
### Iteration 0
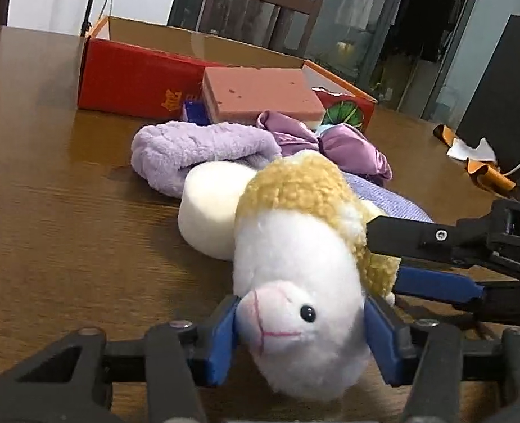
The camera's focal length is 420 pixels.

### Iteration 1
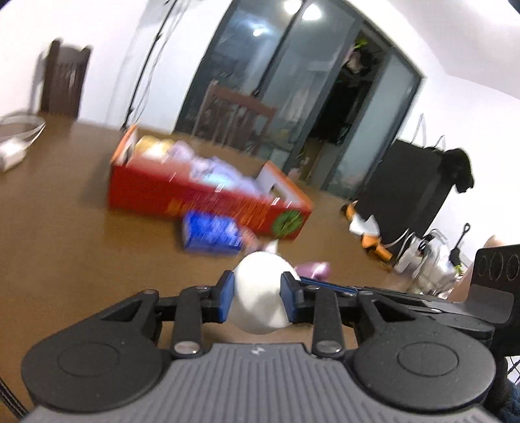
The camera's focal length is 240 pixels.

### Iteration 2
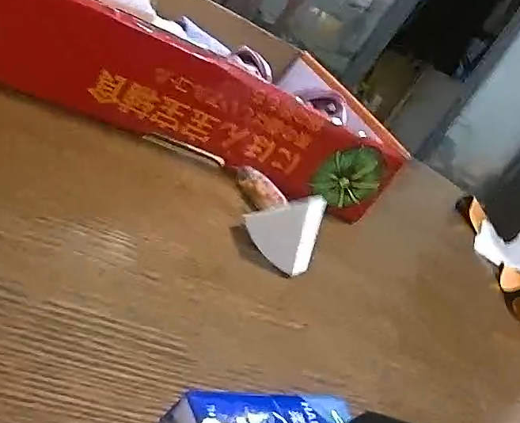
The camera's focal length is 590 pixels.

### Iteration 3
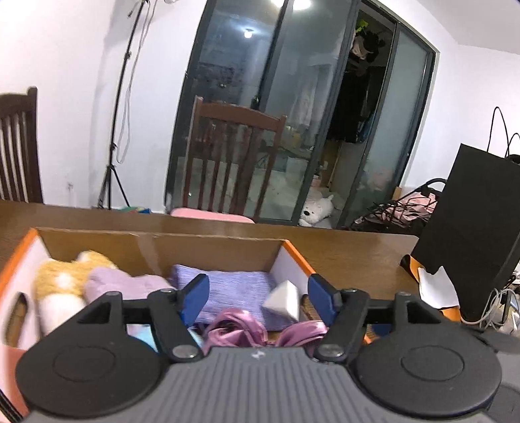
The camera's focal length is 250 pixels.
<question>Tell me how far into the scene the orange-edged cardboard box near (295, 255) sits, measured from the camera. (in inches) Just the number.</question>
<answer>12.0</answer>
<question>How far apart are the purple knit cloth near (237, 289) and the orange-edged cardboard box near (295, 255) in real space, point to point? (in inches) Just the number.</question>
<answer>3.3</answer>
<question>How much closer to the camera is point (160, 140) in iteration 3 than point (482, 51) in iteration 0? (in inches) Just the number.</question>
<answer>32.7</answer>
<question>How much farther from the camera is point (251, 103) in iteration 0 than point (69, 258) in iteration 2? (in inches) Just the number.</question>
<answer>4.7</answer>
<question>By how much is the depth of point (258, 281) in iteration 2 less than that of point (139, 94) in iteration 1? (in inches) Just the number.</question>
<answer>47.7</answer>
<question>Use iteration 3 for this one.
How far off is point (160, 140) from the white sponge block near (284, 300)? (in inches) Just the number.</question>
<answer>63.1</answer>
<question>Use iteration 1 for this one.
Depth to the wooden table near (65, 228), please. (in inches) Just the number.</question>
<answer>8.6</answer>
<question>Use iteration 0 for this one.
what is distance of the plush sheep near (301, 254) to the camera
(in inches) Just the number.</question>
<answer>5.8</answer>
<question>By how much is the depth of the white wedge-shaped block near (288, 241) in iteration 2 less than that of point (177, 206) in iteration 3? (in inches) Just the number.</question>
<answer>61.5</answer>
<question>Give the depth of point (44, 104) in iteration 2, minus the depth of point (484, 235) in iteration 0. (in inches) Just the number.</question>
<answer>7.3</answer>
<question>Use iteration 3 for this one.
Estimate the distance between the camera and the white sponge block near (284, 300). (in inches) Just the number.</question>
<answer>10.0</answer>
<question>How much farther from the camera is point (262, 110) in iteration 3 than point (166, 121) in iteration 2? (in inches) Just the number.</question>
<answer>54.3</answer>
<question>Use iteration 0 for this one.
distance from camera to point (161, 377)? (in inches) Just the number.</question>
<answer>3.1</answer>
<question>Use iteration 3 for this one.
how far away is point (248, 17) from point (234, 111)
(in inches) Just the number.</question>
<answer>44.1</answer>
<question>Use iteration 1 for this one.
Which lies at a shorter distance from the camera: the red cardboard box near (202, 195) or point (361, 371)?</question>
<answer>point (361, 371)</answer>
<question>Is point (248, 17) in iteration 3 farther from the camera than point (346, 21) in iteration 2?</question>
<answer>nope</answer>
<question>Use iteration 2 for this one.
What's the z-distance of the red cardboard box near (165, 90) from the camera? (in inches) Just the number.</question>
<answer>14.0</answer>
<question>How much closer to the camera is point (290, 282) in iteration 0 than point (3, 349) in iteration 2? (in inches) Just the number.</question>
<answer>1.4</answer>
